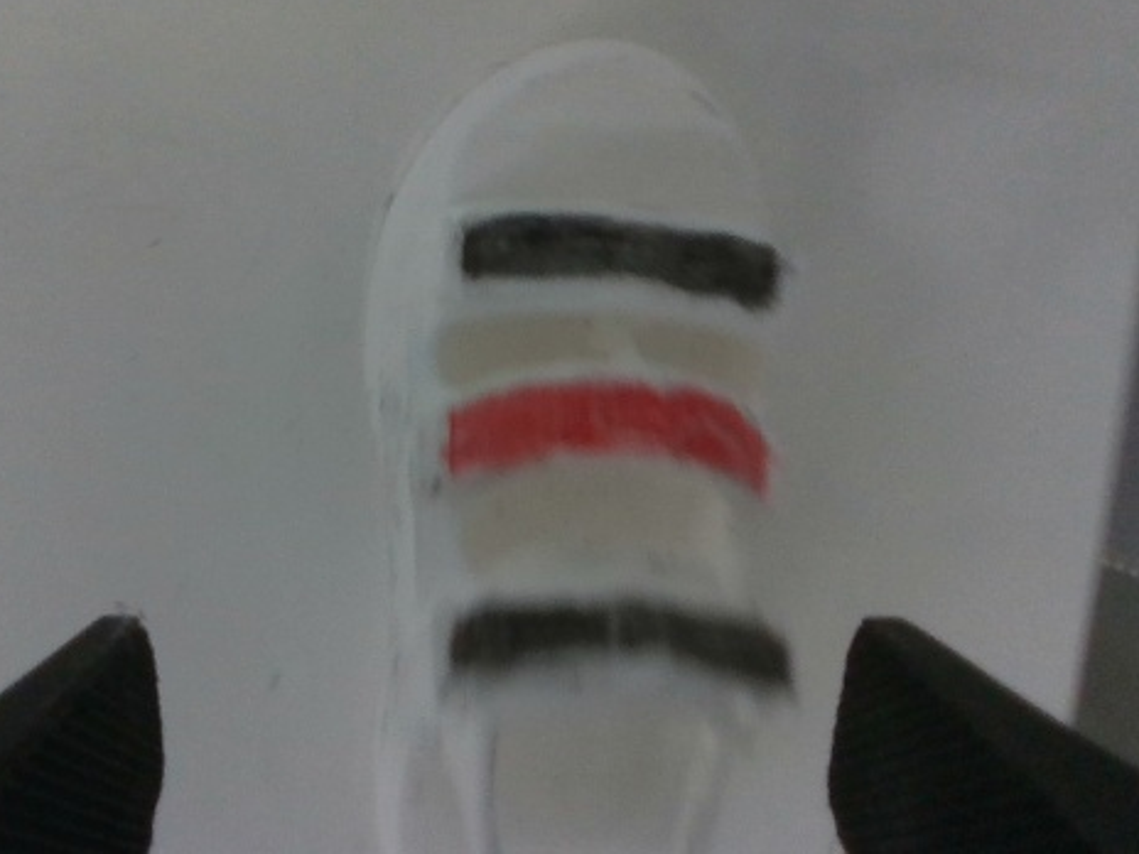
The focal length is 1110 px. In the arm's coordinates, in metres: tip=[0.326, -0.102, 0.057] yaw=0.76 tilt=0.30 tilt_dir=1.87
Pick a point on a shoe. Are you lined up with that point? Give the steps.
Shoe: pixel (610, 433)
Going straight down, the gripper lands at: (462, 665)
Error right in the image ≈ 0.018 m
Error up in the image ≈ 0.028 m
Image right, in the arm's axes = (cos(yaw), sin(yaw)) = (cos(0.76), sin(0.76)) = (0.725, 0.689)
Image up, in the arm's axes = (-sin(yaw), cos(yaw)) = (-0.689, 0.725)
Move = error right · image right + error up · image up = 0.018 · (0.725, 0.689) + 0.028 · (-0.689, 0.725) = (-0.006, 0.033) m
Target = tip + move = (0.326, -0.102) + (-0.006, 0.033) = (0.320, -0.069) m
Distance to move = √((-0.006)² + 0.033²) = 0.034 m
Lined up (within 0.02 m)? 0.034 ≥ 0.02, so no
